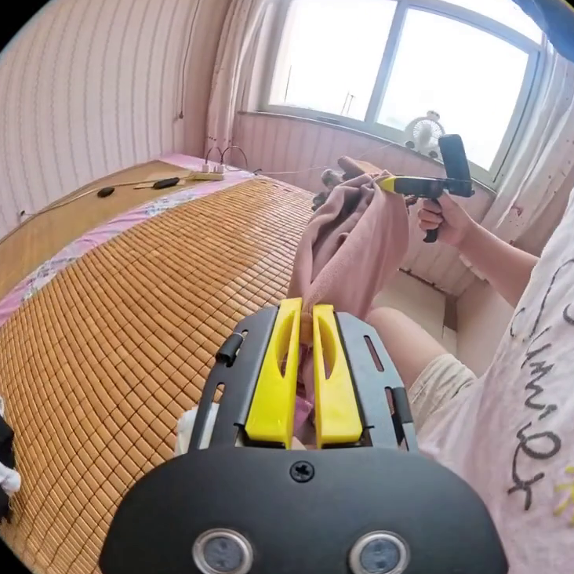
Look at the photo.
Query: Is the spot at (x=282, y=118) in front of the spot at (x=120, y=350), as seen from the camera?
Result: No.
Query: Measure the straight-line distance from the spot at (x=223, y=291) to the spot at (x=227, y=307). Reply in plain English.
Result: Around 0.057 m, point to point.
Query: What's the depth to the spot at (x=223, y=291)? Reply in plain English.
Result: 0.539 m.
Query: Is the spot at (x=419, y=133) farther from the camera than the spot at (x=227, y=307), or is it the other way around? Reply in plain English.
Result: The spot at (x=419, y=133) lies farther out.
